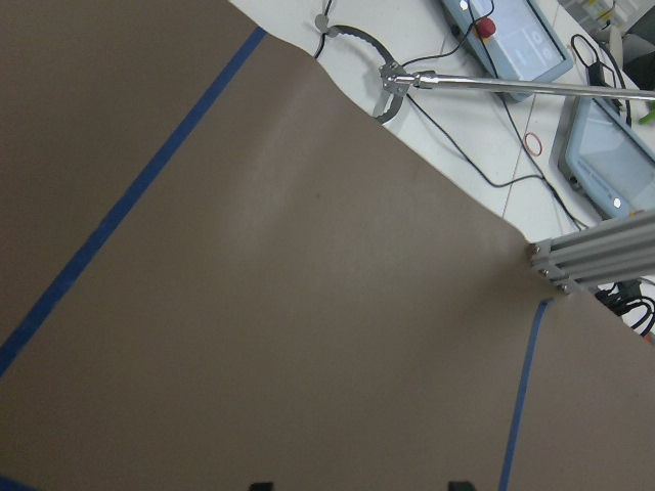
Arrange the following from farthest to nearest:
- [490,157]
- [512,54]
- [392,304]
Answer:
[512,54], [490,157], [392,304]

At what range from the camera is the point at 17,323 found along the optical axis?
0.879 feet

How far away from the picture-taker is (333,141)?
39.8 cm

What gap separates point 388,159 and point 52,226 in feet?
0.87

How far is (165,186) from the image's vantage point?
326 mm

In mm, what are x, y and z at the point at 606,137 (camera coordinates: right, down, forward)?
(490, -195, 836)

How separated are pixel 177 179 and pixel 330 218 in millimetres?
118

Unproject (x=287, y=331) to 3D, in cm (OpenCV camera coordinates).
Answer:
(-2.9, 5.9, 33.6)

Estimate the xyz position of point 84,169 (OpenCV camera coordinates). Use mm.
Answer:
(-157, -51, 306)

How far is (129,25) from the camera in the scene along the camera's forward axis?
346 millimetres

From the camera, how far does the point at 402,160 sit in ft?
1.40

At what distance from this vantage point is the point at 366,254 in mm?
382

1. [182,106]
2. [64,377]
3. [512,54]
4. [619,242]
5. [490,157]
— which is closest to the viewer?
[64,377]

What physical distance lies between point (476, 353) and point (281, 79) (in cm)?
27.9

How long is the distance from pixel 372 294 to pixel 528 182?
405 mm

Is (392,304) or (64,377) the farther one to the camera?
(392,304)

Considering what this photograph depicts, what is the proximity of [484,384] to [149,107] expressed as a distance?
33.6cm

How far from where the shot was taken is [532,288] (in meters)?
0.45

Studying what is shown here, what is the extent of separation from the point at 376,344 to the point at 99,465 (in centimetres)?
19.6

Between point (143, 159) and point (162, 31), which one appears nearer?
point (143, 159)

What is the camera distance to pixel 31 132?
11.75 inches

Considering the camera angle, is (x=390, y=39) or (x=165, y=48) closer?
(x=165, y=48)

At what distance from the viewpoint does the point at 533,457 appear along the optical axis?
39.4 cm
